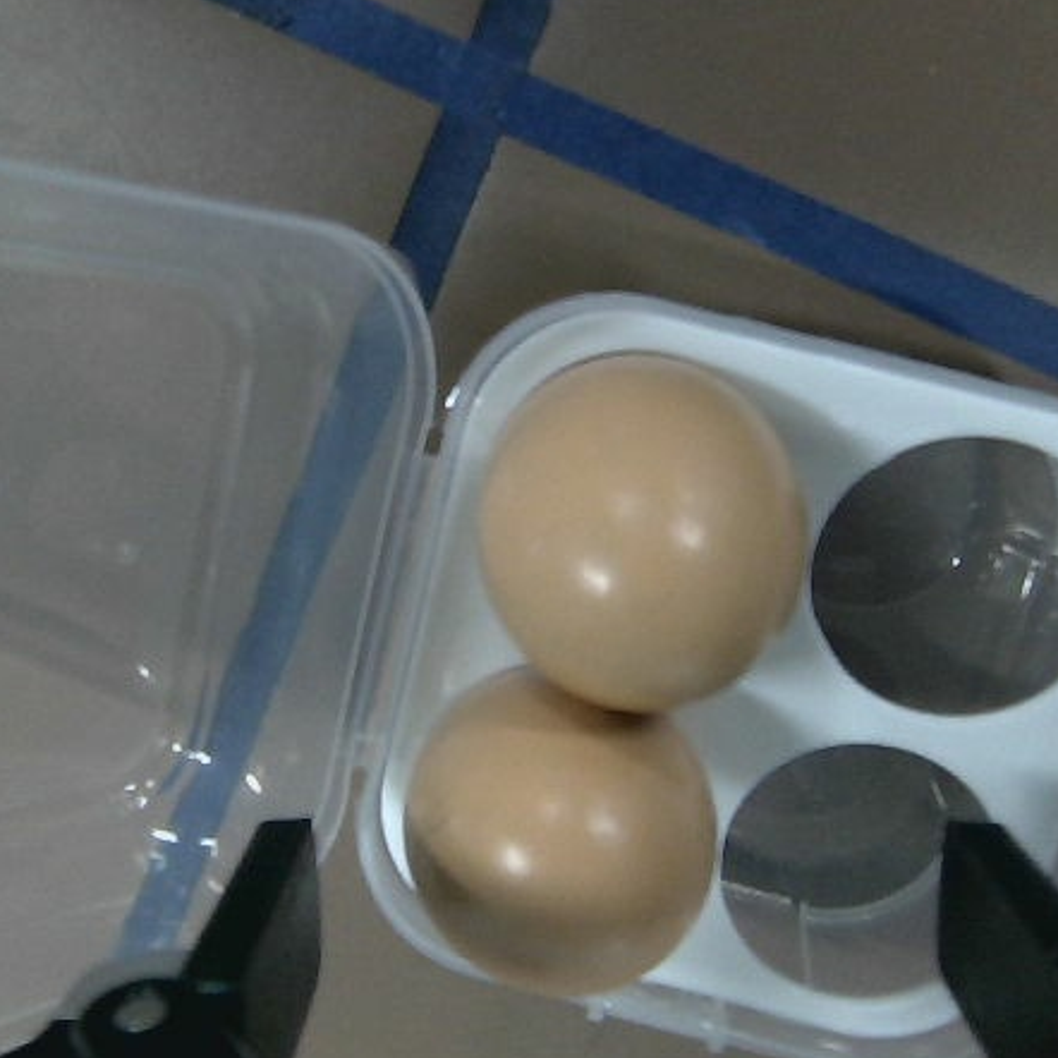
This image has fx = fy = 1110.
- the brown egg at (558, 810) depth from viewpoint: 13 centimeters
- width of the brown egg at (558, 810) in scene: 4 centimeters
